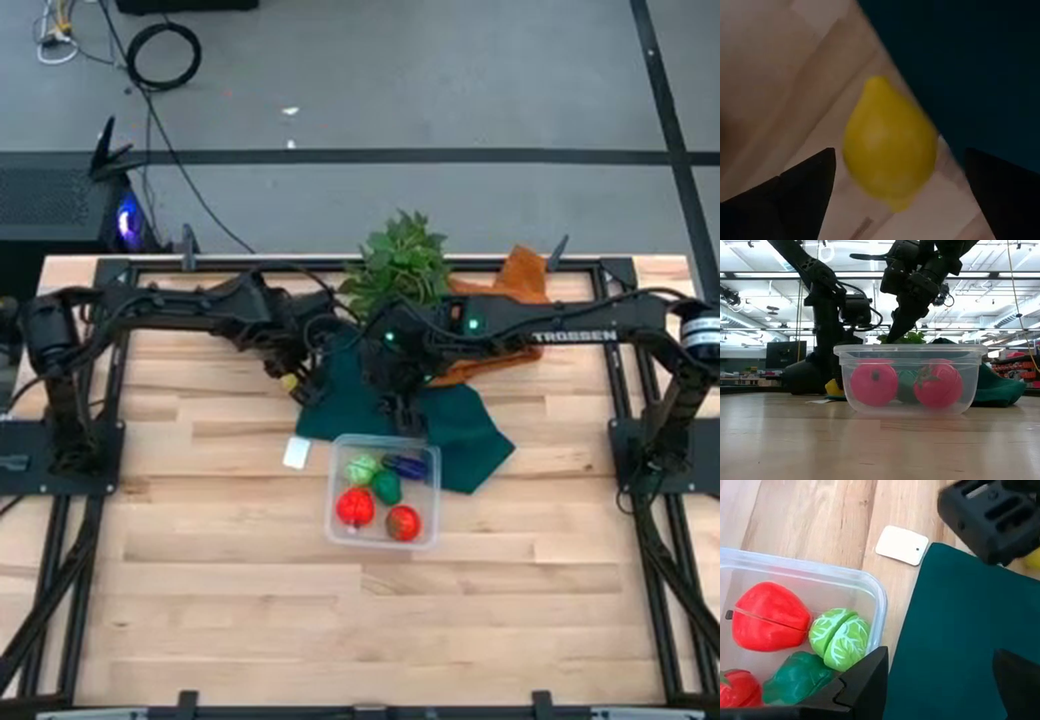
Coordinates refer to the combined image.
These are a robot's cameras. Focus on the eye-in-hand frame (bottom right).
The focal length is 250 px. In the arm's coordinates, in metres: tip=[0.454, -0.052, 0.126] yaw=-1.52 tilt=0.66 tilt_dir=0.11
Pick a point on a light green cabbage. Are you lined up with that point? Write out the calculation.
Light green cabbage: pixel (840, 637)
Spot straight below the gripper: (934, 676)
Error right in the picture ≈ -0.073 m
Error up in the picture ≈ 0.027 m
Picture right, in the arm's axes = (cos(yaw), sin(yaw)) = (cos(-1.52), sin(-1.52)) = (0.051, -0.999)
Picture up, in the arm's axes = (-sin(yaw), cos(yaw)) = (0.999, 0.051)
Move = error right · picture right + error up · picture up = -0.073 · (0.051, -0.999) + 0.027 · (0.999, 0.051) = (0.023, 0.074) m
Goal = tip + move = (0.454, -0.052) + (0.023, 0.074) = (0.477, 0.022) m
Distance to move = √(0.023² + 0.074²) = 0.077 m
Lined up (within 0.02 m)? 0.077 ≥ 0.02, so no
